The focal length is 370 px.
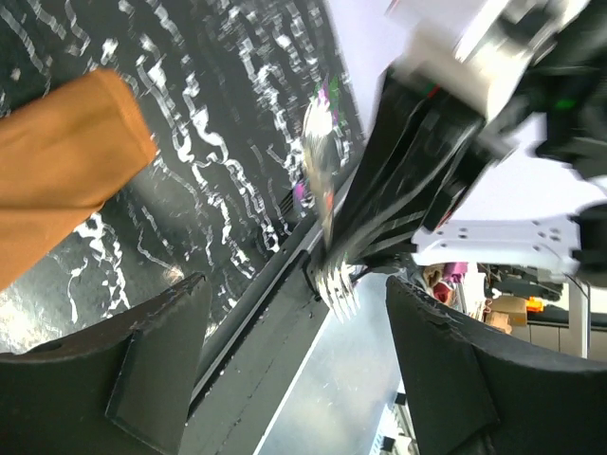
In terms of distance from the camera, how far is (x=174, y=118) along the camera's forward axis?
37.5cm

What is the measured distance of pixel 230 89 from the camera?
443 millimetres

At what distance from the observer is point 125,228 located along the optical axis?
1.075 ft

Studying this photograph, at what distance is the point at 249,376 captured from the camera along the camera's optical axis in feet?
1.478

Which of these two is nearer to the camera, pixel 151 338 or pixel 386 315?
pixel 151 338

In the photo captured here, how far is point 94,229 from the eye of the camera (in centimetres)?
30.5

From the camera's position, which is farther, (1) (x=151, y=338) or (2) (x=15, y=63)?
(2) (x=15, y=63)

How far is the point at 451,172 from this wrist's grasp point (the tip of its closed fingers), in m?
0.119

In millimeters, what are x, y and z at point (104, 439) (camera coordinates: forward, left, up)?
(71, 39, -41)

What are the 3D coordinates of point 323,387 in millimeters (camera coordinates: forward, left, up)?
(597, -31, -253)

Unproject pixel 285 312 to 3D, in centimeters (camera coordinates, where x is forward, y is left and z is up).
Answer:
(51.7, 2.6, -11.4)

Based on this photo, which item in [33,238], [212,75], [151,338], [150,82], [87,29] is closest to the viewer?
[151,338]

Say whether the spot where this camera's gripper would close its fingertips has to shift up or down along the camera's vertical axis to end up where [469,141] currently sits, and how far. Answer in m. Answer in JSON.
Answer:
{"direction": "up", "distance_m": 0.065}

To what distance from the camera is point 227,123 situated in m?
0.437

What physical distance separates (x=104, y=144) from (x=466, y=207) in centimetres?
73.0

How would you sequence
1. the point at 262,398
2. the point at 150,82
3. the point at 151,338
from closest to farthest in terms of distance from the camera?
the point at 151,338 → the point at 150,82 → the point at 262,398

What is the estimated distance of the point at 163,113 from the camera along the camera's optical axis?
0.363 meters

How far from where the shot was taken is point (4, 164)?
24.2cm

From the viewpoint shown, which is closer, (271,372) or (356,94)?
(271,372)

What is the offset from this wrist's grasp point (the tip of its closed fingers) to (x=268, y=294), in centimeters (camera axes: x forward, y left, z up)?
(35.1, 4.7, -6.6)

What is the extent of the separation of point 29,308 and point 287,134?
0.380m

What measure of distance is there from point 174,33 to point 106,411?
0.399 meters

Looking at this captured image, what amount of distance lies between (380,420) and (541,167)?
606 mm

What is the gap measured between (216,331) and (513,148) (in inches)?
13.51

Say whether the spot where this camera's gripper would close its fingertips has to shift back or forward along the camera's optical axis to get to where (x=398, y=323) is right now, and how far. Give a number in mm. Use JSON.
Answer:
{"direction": "back", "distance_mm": 19}

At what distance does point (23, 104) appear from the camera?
0.870 feet

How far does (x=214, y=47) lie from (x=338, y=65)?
316 mm
